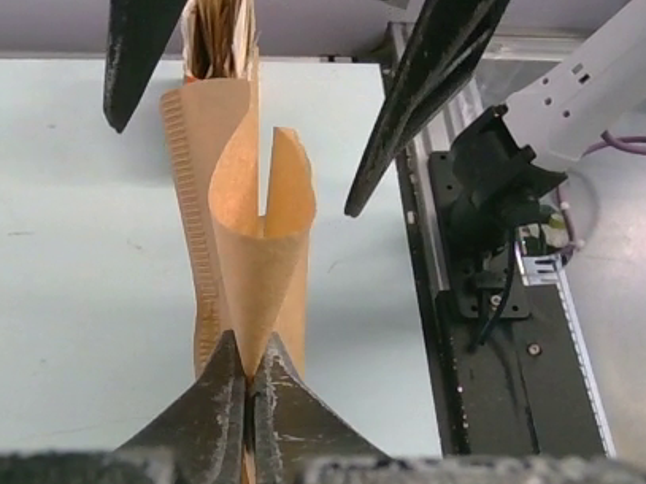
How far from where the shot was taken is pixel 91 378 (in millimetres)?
521

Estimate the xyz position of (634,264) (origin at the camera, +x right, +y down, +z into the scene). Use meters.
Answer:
(0.316, 0.024, 0.666)

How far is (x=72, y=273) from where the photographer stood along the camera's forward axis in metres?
0.572

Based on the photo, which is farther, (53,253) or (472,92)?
(472,92)

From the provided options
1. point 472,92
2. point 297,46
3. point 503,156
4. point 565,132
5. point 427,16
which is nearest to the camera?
point 427,16

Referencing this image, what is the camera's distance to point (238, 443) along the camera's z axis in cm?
8.5

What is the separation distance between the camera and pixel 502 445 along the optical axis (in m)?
0.539

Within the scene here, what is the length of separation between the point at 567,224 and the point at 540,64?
24.3 centimetres

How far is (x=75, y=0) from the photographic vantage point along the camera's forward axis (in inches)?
29.04

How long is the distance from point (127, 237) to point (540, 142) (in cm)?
38.2

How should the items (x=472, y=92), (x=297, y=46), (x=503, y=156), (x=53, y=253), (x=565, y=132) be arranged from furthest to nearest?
(x=297, y=46)
(x=472, y=92)
(x=53, y=253)
(x=503, y=156)
(x=565, y=132)

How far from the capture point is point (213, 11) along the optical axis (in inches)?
22.28

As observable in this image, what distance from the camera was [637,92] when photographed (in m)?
0.469

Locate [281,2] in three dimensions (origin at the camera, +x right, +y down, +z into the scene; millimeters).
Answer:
(-51, -290, 762)

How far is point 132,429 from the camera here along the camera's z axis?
1.650ft

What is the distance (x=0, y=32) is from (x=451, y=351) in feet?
2.184

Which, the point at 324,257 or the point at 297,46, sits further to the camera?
the point at 297,46

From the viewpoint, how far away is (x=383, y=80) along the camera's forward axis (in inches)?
30.85

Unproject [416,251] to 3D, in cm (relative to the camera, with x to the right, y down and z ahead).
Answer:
(9.3, 1.0, 64.2)

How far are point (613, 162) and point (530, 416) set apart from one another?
0.336 meters

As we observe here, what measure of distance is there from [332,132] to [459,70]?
1.685 ft

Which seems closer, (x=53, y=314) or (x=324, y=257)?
(x=53, y=314)
